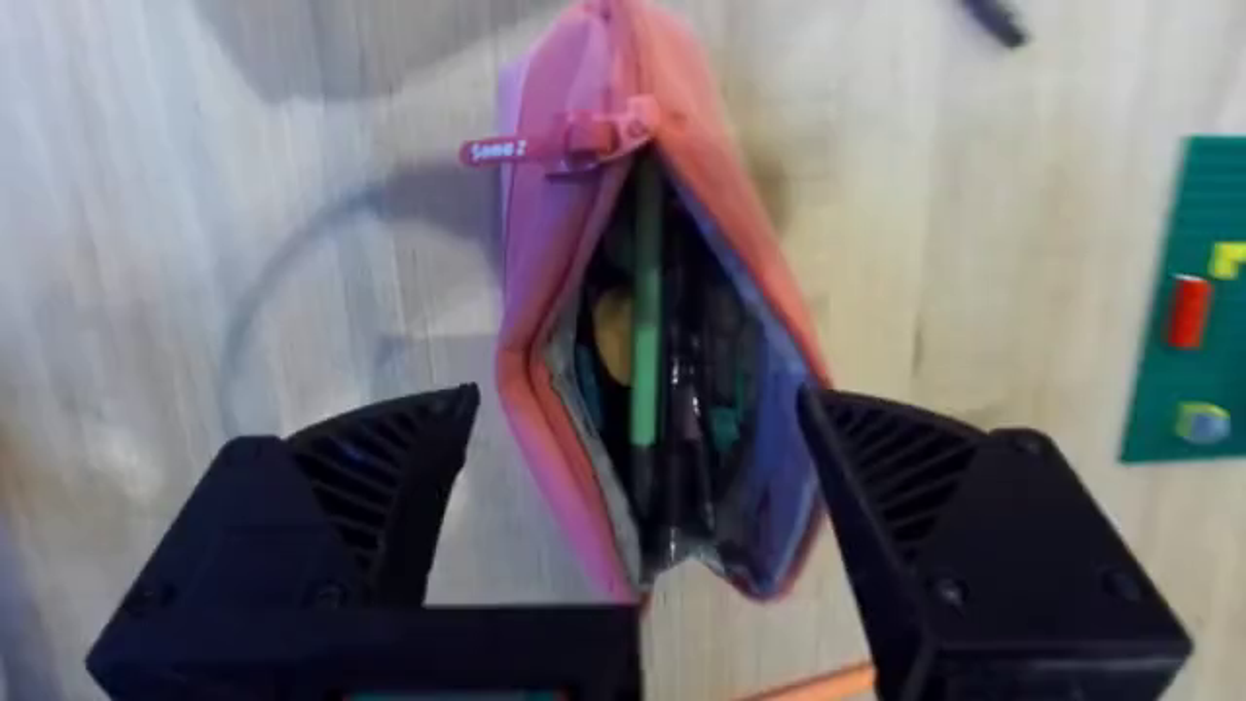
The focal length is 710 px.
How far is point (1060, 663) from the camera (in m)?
0.10
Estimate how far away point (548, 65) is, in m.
0.24
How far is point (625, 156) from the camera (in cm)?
20.0
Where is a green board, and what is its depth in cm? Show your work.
Position in the image: (1182, 211)
Endpoints: (1183, 160), (1183, 458)
Apparent span = 458 - 160 = 298 px
Actual span ≈ 15.1 cm
Distance from the camera = focal length · actual span / apparent span = 710 · 15.1 / 298 = 36.0 cm
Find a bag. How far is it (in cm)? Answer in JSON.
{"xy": [643, 332], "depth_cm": 26.4}
